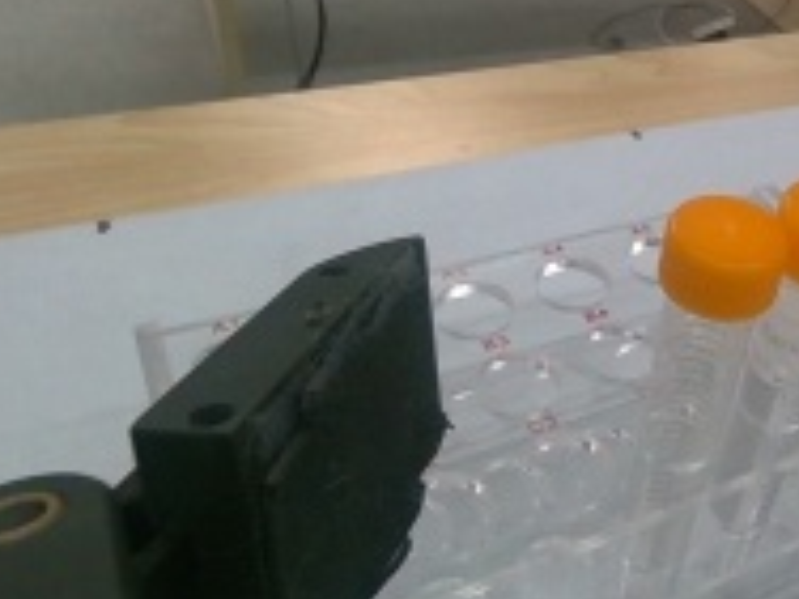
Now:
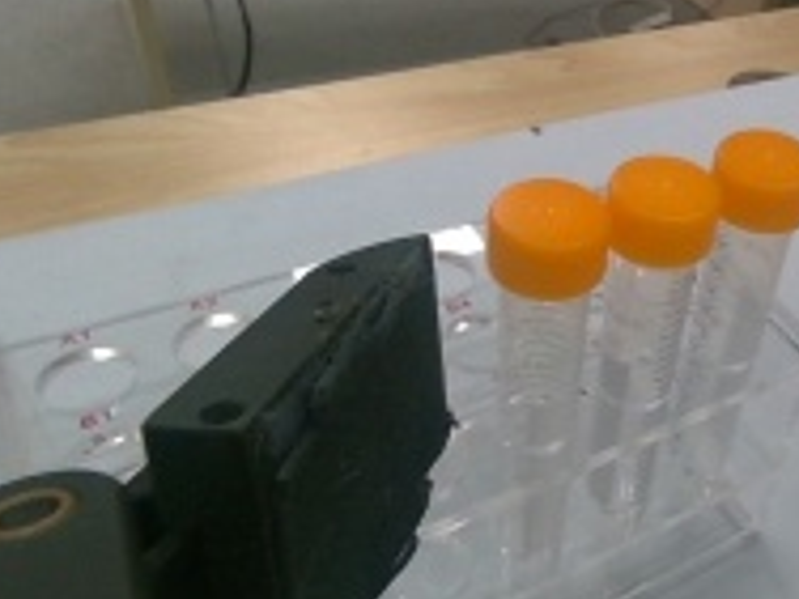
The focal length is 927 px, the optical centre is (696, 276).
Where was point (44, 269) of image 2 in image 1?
[162, 249]
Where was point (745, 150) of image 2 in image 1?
out of view
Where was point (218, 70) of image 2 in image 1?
[290, 54]
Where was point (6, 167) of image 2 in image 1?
[120, 145]
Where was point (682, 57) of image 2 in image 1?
[774, 67]
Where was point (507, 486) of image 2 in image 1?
[648, 502]
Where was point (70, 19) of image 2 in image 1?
out of view
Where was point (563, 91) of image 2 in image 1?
[656, 95]
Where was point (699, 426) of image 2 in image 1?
out of view
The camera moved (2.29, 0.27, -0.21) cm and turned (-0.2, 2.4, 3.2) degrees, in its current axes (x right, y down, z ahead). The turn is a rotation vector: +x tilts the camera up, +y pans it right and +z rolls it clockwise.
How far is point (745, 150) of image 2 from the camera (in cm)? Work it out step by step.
In image 1: out of view, so can't triangulate
Depth ≈ 17.8 cm
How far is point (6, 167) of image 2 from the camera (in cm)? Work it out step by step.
In image 1: (120, 145)
Lens distortion: too large to triangulate
Depth ≈ 36.3 cm
